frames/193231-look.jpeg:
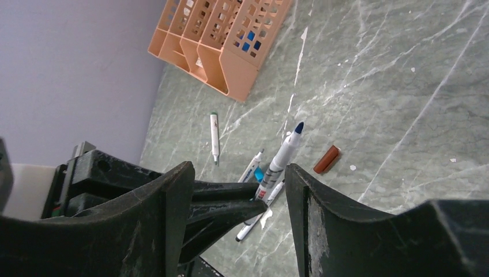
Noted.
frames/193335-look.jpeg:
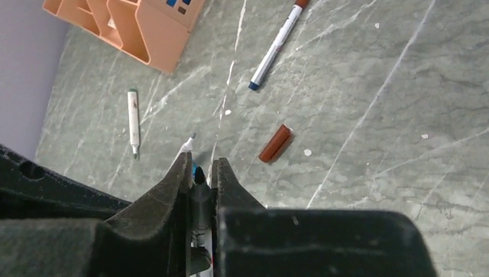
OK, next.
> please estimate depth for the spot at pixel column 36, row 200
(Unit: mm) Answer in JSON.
{"value_mm": 123}
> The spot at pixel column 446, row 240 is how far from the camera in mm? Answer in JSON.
{"value_mm": 249}
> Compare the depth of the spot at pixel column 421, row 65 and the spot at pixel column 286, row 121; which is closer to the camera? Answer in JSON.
{"value": "spot at pixel column 421, row 65"}
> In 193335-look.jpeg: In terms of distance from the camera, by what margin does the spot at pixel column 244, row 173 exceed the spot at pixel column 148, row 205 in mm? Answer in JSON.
{"value_mm": 271}
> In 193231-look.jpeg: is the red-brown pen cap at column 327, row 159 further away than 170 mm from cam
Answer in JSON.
{"value": true}
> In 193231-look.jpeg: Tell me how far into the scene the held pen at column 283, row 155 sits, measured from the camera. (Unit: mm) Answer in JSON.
{"value_mm": 149}
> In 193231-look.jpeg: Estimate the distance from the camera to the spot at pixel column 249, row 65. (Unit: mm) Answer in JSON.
{"value_mm": 444}
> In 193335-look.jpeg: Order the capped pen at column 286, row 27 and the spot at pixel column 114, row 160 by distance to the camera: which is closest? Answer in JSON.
{"value": "capped pen at column 286, row 27"}
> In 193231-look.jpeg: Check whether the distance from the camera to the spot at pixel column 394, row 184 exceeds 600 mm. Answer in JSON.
{"value": false}
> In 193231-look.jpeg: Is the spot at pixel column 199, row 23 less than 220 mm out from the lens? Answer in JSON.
{"value": false}
